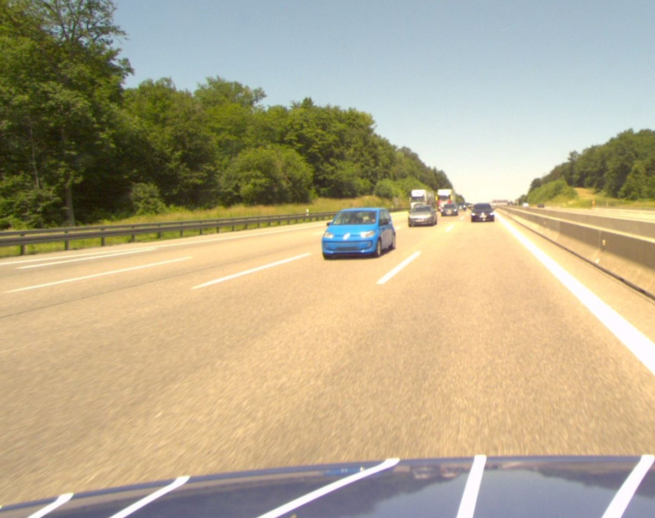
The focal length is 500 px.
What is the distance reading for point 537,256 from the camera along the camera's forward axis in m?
13.3

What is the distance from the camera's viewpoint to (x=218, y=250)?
2157 cm

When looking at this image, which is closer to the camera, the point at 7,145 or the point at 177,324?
the point at 177,324

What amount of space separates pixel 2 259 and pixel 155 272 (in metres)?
10.0

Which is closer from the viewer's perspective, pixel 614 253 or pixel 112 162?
pixel 614 253

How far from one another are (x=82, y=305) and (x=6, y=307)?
4.48ft

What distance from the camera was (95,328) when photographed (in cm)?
867

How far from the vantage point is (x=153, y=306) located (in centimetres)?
1016

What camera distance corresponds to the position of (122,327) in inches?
337

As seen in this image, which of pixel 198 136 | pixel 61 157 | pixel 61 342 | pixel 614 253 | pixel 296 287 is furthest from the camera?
pixel 198 136

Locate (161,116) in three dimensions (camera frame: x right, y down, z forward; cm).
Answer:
(-1854, -1743, 6764)

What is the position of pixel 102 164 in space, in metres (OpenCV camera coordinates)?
(-20.44, -9.58, 57.04)

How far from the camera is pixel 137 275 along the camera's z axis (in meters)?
15.0

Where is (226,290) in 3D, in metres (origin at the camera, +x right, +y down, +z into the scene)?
(-1.80, 0.60, 11.37)

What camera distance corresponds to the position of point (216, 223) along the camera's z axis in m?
35.6

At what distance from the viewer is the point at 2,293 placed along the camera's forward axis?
1327cm

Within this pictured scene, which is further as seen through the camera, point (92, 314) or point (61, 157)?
point (61, 157)

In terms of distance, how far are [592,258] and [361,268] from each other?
5.92 m

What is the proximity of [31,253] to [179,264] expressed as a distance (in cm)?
998

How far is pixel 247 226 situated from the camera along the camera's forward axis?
132ft

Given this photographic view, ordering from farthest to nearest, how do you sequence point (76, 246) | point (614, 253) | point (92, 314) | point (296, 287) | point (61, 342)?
point (76, 246), point (296, 287), point (92, 314), point (614, 253), point (61, 342)

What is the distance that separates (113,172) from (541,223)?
50261 millimetres

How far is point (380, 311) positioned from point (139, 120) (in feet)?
195
